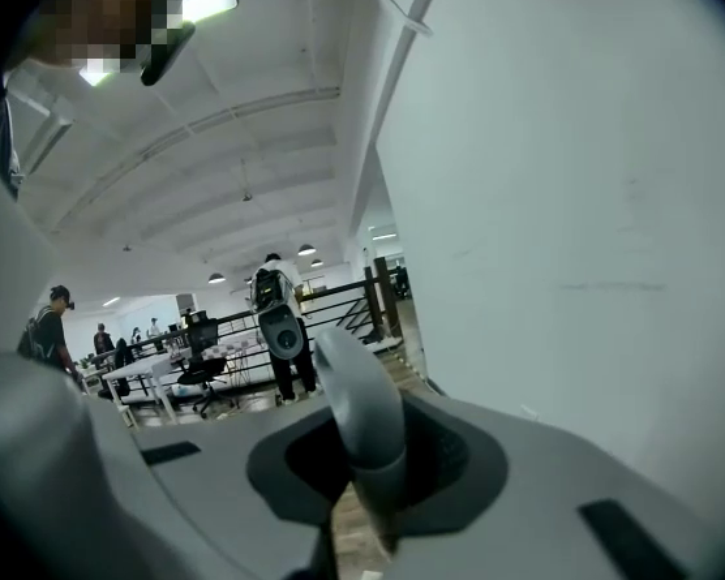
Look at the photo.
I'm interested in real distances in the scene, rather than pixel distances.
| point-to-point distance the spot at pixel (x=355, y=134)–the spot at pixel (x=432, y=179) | 135.1 cm |
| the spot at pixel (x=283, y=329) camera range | 151.7 cm |
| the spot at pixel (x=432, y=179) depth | 81.1 cm |
